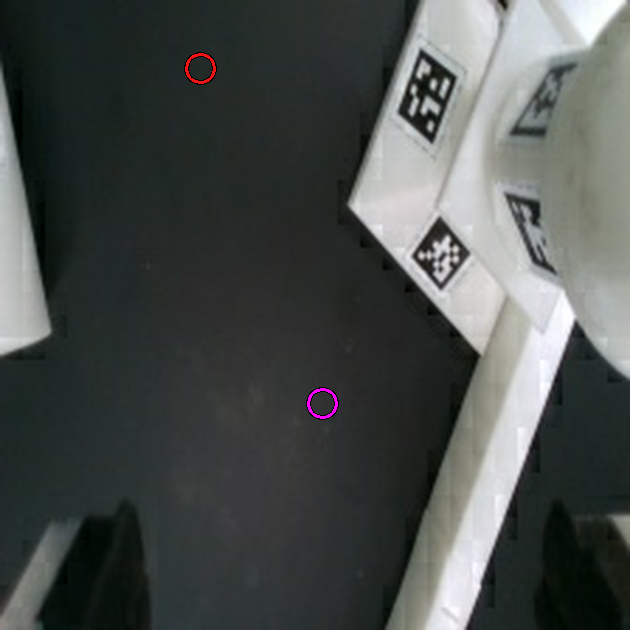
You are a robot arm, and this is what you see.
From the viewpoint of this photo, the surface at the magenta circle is 24.1 centimetres away.
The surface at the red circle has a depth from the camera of 21.2 centimetres.
